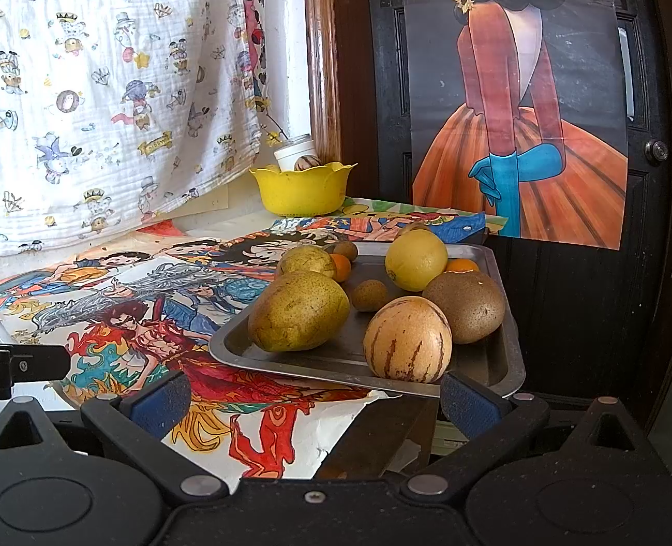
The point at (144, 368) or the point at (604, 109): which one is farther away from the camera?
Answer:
the point at (604, 109)
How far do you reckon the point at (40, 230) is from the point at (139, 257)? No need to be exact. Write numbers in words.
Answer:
sixteen centimetres
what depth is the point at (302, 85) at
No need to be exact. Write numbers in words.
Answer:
eighty-six centimetres
